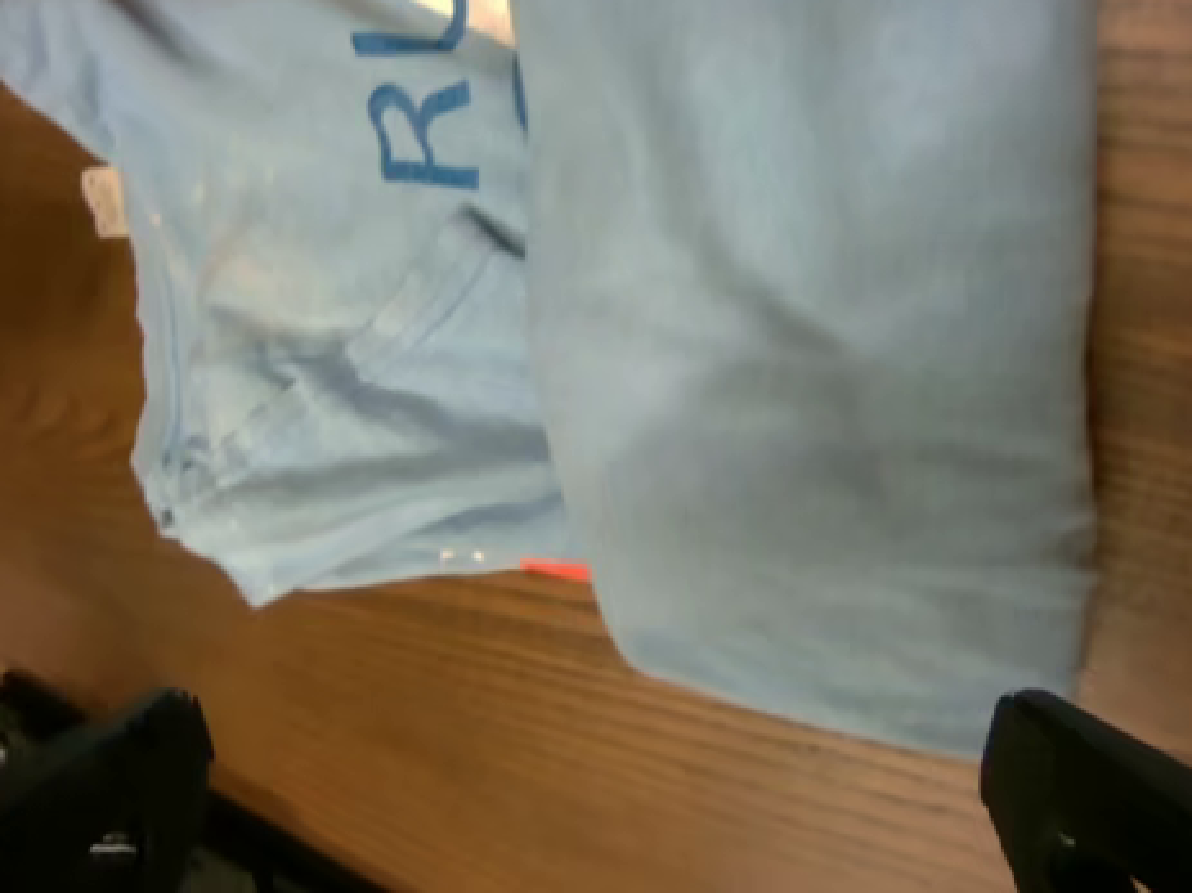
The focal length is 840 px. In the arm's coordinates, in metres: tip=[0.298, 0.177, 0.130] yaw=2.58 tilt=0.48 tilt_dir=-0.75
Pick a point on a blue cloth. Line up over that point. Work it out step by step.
Blue cloth: at (812, 129)
Going straight down, the gripper lands at: (831, 422)
Offset right in the picture ≈ -0.011 m
Offset up in the picture ≈ 0.065 m
Picture right, in the arm's axes = (cos(yaw), sin(yaw)) = (cos(2.58), sin(2.58)) = (-0.846, 0.533)
Picture up, in the arm's axes = (-sin(yaw), cos(yaw)) = (-0.533, -0.846)
Move = offset right × picture right + offset up × picture up = -0.011 × (-0.846, 0.533) + 0.065 × (-0.533, -0.846) = (-0.025, -0.061) m
Goal = tip + move = (0.298, 0.177) + (-0.025, -0.061) = (0.273, 0.116) m
Distance to move = √((-0.025)² + (-0.061)²) = 0.066 m
Lined up to begin with (within 0.02 m)? 0.066 ≥ 0.02, so no
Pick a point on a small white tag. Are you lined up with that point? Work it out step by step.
Small white tag: at (101, 181)
Going straight down, the gripper lands at: (831, 422)
Offset right in the picture ≈ -0.294 m
Offset up in the picture ≈ 0.045 m
Picture right, in the arm's axes = (cos(yaw), sin(yaw)) = (cos(2.58), sin(2.58)) = (-0.846, 0.533)
Picture up, in the arm's axes = (-sin(yaw), cos(yaw)) = (-0.533, -0.846)
Move = offset right × picture right + offset up × picture up = -0.294 × (-0.846, 0.533) + 0.045 × (-0.533, -0.846) = (0.225, -0.195) m
Goal = tip + move = (0.298, 0.177) + (0.225, -0.195) = (0.523, -0.018) m
Distance to move = √(0.225² + (-0.195)²) = 0.298 m
Lined up (within 0.02 m)? 0.298 ≥ 0.02, so no
